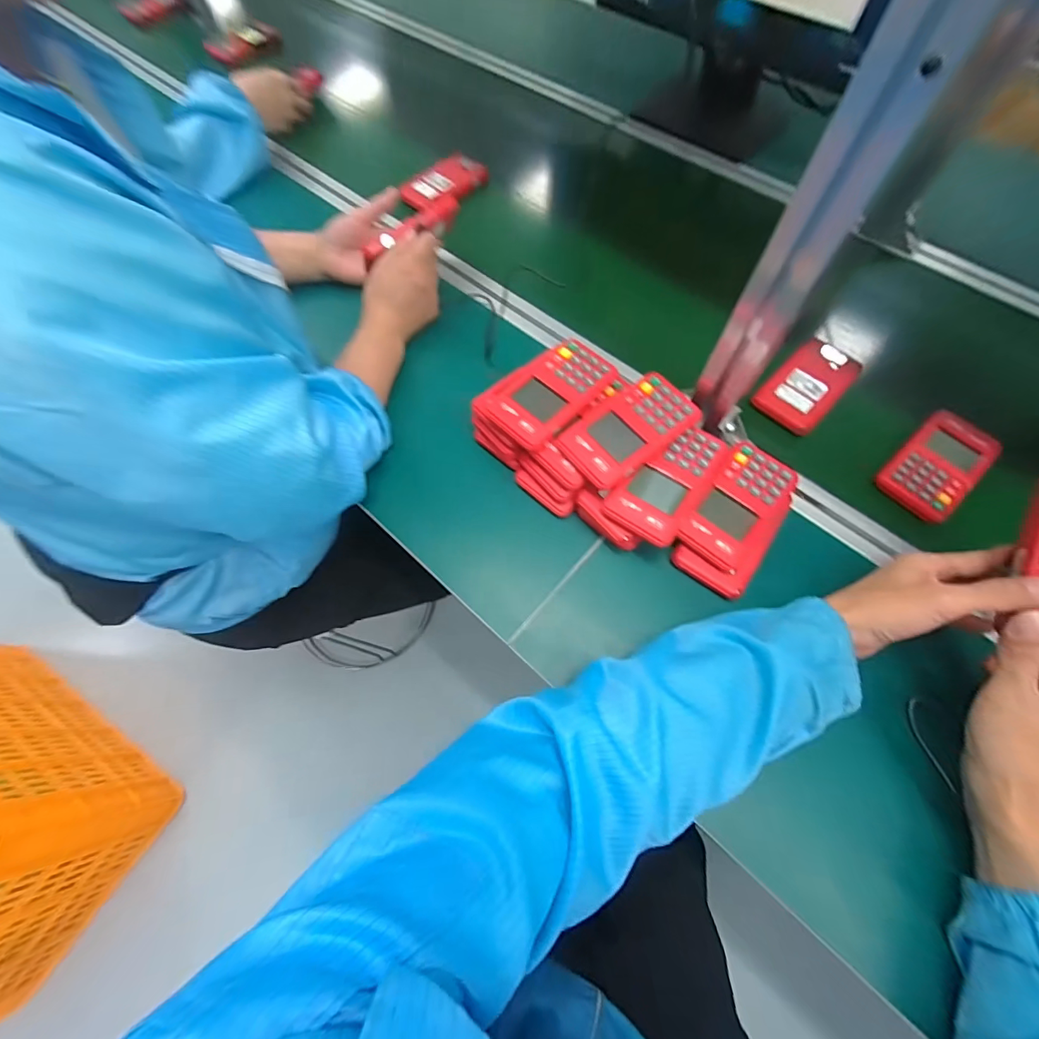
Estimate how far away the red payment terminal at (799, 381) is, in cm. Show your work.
Edges: (838, 349), (775, 421)
Real size ≈ 10.9 cm
Size in the image = √((838 − 775)² + (421 − 349)²) = 96 px
Focal length ≈ 440 px
Distance = focal length × real size ÷ size in the image = 440 × 10.9 ÷ 96 = 50.0 cm
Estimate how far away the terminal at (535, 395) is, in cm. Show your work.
Edges: (497, 428), (599, 355)
Real size ≈ 12.9 cm
Size in the image = √((599 − 497)² + (428 − 355)²) = 125 px
Distance = focal length × real size ÷ size in the image = 440 × 12.9 ÷ 125 = 45.4 cm
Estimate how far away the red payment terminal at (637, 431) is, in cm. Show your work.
Edges: (576, 468), (681, 391)
Real size ≈ 12.5 cm
Size in the image = √((681 − 576)² + (468 − 391)²) = 130 px
Distance = focal length × real size ÷ size in the image = 440 × 12.5 ÷ 130 = 42.3 cm
